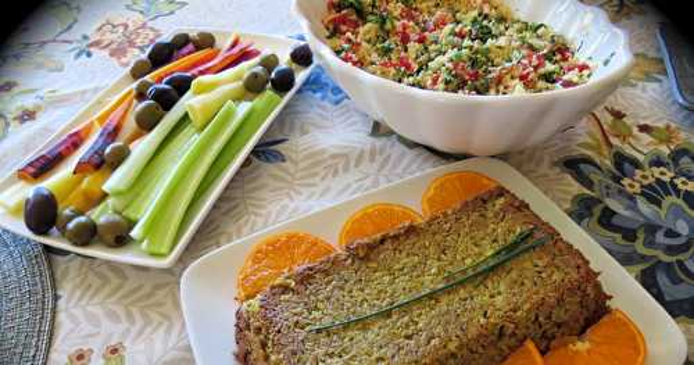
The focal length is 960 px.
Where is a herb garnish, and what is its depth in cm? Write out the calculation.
Pixel: (454, 283)
Edge pixels: (307, 330), (551, 236)
Size in pixels = √((551 - 307)² + (330 - 236)²) = 261 px
True size ≈ 15.2 cm
Depth = focal length · true size / size in pixels = 960 · 15.2 / 261 = 55.9 cm
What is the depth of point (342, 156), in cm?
67.9
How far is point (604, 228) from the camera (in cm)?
62.0
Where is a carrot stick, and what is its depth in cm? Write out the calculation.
Pixel: (56, 153)
Edge pixels: (20, 178), (93, 124)
Size in pixels = √((93 - 20)² + (178 - 124)²) = 91 px
True size ≈ 6.3 cm
Depth = focal length · true size / size in pixels = 960 · 6.3 / 91 = 66.5 cm
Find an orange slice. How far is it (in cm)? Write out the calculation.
Pixel: (278, 260)
Edge pixels: (238, 282), (321, 239)
Size in pixels = √((321 - 238)² + (282 - 239)²) = 93 px
True size ≈ 5.7 cm
Depth = focal length · true size / size in pixels = 960 · 5.7 / 93 = 58.8 cm
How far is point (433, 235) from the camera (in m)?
0.577
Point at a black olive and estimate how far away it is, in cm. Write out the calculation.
Pixel: (40, 210)
Edge pixels: (38, 233), (42, 186)
Size in pixels = √((42 - 38)² + (233 - 186)²) = 47 px
True size ≈ 3.0 cm
Depth = focal length · true size / size in pixels = 960 · 3.0 / 47 = 61.3 cm
